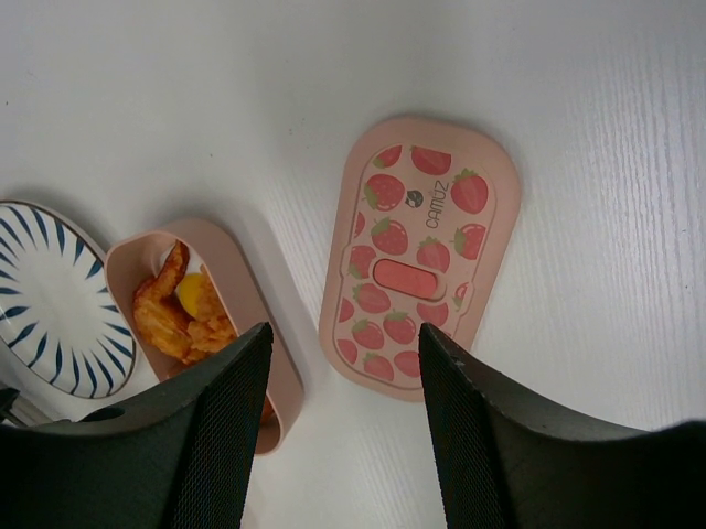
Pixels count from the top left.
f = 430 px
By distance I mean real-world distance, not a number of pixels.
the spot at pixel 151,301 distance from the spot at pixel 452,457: 28.7 centimetres.
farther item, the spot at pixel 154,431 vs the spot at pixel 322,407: The spot at pixel 322,407.
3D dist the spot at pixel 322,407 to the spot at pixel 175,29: 28.8 centimetres.
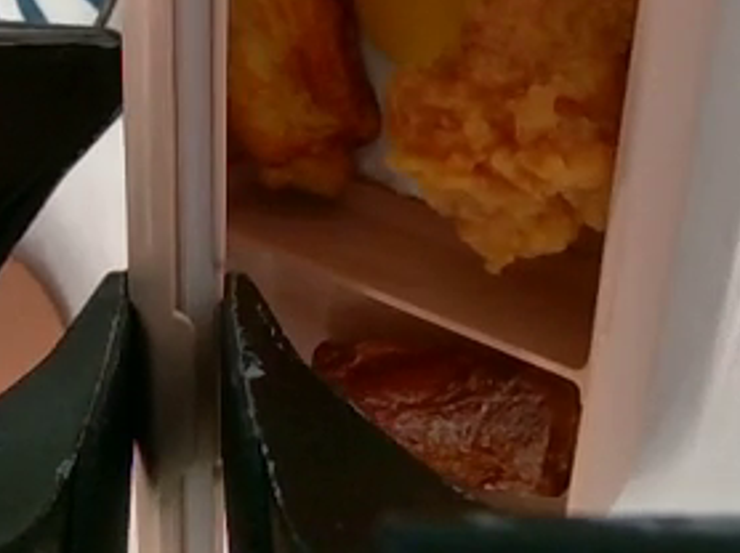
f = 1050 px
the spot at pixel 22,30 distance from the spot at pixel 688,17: 11.5 centimetres.
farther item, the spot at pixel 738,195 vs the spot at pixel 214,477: The spot at pixel 738,195.
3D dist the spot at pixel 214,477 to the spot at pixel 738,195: 11.6 centimetres.
